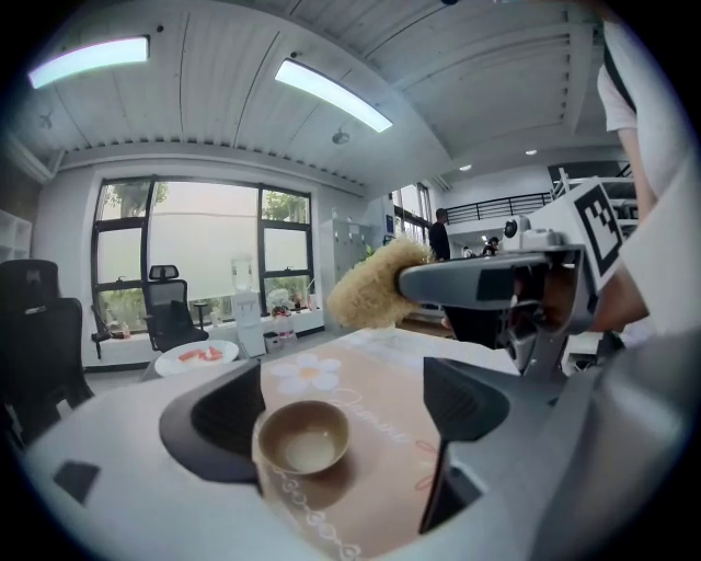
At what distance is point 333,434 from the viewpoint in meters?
0.18

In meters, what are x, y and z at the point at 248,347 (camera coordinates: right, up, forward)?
(-1.249, -0.842, 1.801)

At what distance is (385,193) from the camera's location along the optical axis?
318.8 centimetres

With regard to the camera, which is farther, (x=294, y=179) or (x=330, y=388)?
(x=294, y=179)

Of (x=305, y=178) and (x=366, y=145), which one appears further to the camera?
(x=305, y=178)

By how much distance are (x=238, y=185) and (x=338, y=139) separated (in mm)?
1793

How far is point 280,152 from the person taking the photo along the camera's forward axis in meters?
2.06

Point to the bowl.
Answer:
(303, 438)

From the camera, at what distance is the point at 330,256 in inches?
99.64

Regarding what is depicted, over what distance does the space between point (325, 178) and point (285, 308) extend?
2.42 metres

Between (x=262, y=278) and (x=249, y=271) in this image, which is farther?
(x=262, y=278)

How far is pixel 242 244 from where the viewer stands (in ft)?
7.55

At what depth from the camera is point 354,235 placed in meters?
2.74

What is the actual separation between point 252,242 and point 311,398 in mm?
2702

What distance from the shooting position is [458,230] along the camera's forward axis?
7068mm

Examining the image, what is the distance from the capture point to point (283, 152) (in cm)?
205.8

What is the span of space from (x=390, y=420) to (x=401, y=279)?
25.6 centimetres

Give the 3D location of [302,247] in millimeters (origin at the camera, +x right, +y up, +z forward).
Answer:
(-822, 616, 2917)
